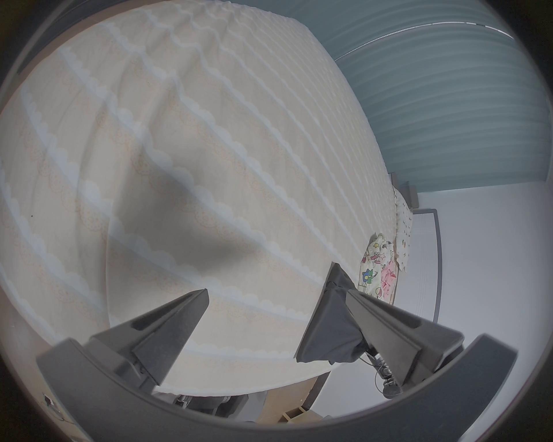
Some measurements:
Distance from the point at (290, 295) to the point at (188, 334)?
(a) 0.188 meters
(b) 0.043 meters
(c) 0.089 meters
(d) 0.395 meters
a

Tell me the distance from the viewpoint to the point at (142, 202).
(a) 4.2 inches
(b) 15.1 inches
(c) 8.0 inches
a

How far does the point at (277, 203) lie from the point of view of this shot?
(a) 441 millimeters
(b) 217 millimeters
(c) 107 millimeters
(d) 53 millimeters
b

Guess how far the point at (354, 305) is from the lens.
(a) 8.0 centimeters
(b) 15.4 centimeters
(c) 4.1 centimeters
a

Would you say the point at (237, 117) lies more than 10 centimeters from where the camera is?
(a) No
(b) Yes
b

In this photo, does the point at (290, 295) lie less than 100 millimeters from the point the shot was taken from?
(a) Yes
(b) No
b

